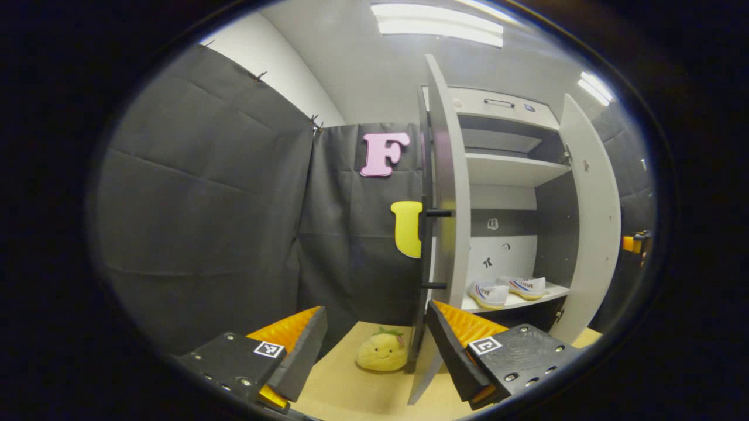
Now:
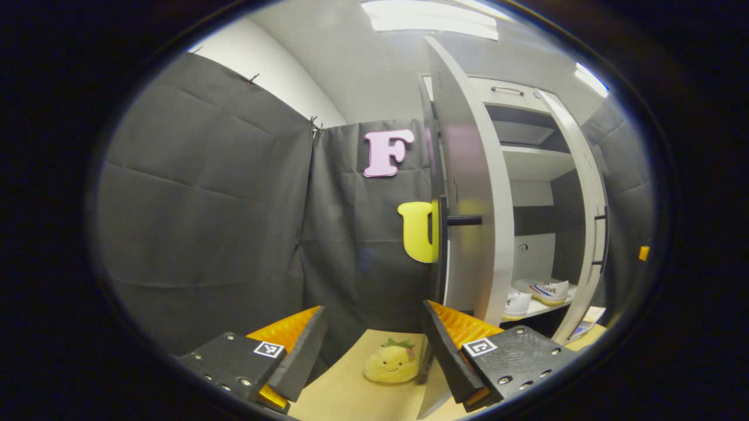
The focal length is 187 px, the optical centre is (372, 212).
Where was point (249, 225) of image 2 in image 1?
[251, 217]
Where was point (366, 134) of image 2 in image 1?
[365, 135]
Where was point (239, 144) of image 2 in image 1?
[245, 140]
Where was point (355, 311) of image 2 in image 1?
[348, 303]
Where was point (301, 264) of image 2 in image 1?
[297, 257]
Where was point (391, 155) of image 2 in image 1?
[387, 157]
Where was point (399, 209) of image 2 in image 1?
[392, 207]
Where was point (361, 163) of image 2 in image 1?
[358, 162]
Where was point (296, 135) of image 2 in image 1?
[298, 133]
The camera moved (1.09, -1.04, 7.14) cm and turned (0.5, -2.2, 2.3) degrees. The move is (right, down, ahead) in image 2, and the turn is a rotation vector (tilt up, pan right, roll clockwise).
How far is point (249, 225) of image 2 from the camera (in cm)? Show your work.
In image 1: (251, 217)
Lens distortion: too large to triangulate
Estimated depth: about 77.9 cm
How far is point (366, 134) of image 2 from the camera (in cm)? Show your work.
In image 1: (365, 135)
Lens distortion: too large to triangulate
Estimated depth: about 130.5 cm
